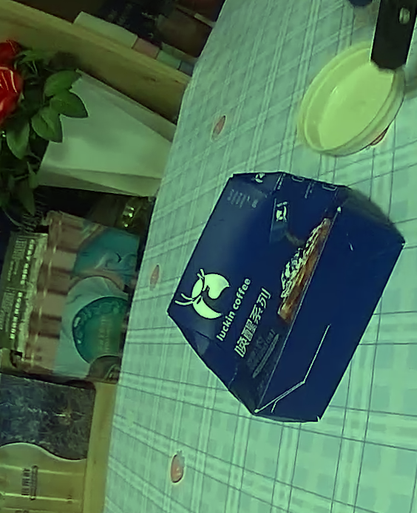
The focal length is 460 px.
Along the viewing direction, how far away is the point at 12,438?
615 millimeters.

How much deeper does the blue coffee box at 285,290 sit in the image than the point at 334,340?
48 millimeters.

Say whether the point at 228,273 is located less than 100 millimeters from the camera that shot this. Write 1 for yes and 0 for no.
0

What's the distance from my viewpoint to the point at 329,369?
229 millimeters.

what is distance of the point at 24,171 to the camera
561 millimeters.

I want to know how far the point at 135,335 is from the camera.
524 millimeters.

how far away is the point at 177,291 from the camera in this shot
336 millimeters.

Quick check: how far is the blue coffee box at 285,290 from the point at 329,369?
61 millimeters.

